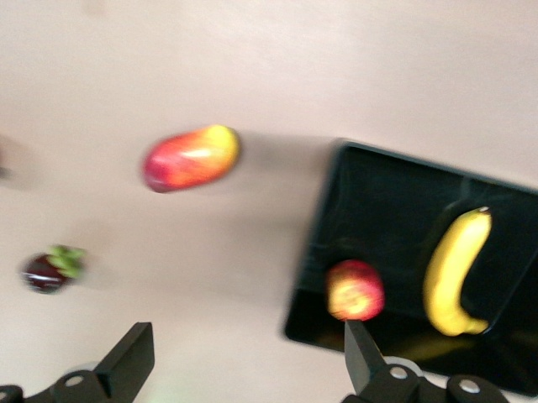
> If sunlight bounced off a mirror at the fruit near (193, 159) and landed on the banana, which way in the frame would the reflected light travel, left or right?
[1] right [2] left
1
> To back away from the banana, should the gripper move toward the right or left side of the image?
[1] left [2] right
1
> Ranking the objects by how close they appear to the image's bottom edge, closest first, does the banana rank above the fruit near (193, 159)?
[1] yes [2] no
1
